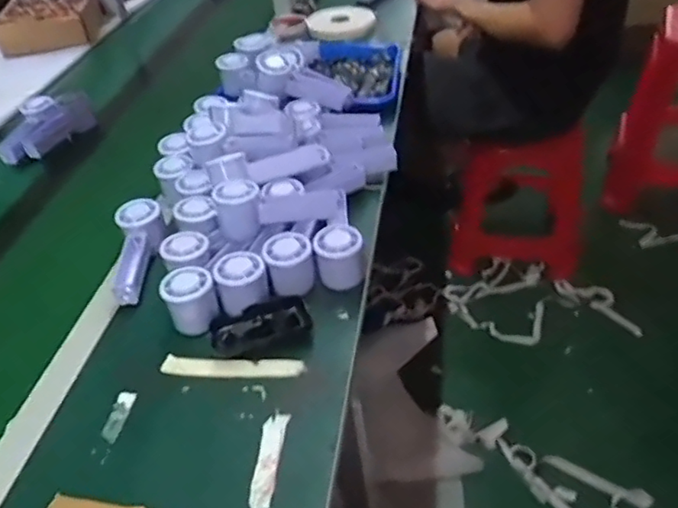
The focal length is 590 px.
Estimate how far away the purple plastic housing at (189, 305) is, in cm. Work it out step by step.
Edges: (189, 266), (189, 336)
True span ≈ 7.9 cm
Apparent span = 336 - 266 = 70 px
Distance from the camera = focal length · true span / apparent span = 590 · 7.9 / 70 = 66.6 cm
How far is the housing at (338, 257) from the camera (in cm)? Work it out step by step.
Edges: (338, 223), (338, 291)
True span ≈ 8.1 cm
Apparent span = 291 - 223 = 68 px
Distance from the camera = focal length · true span / apparent span = 590 · 8.1 / 68 = 70.3 cm
